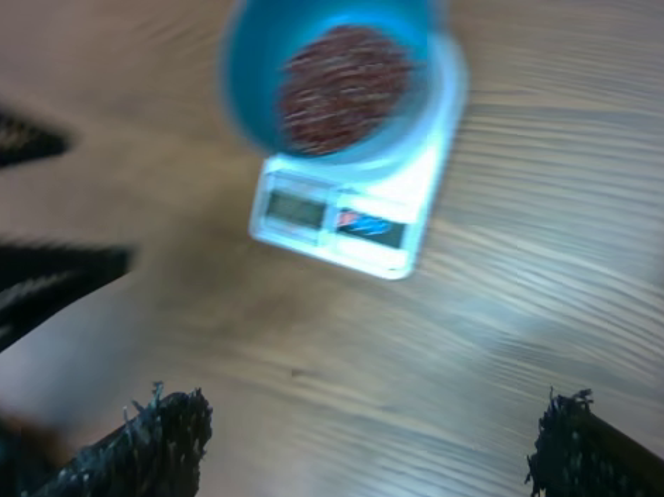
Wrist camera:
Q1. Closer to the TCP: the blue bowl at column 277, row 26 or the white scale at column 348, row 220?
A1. The white scale.

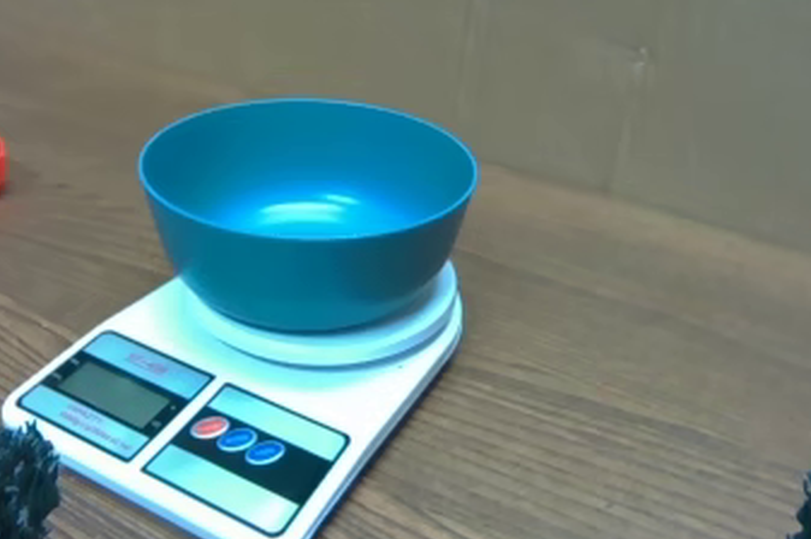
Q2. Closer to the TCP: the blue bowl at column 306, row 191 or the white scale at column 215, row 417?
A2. The white scale.

